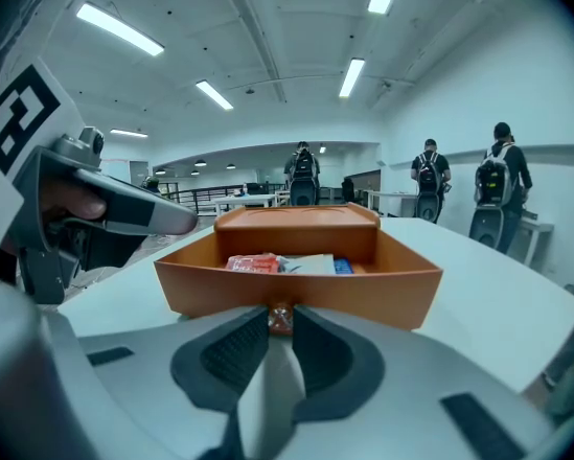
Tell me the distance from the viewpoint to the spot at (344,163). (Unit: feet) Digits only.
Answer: 17.5
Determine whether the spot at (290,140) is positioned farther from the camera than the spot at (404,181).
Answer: yes
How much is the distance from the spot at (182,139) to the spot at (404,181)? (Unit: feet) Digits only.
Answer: 21.6
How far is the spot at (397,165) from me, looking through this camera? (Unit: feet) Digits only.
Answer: 10.9
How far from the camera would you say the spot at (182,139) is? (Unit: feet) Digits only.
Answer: 13.7
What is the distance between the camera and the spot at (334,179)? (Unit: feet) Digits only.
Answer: 18.3
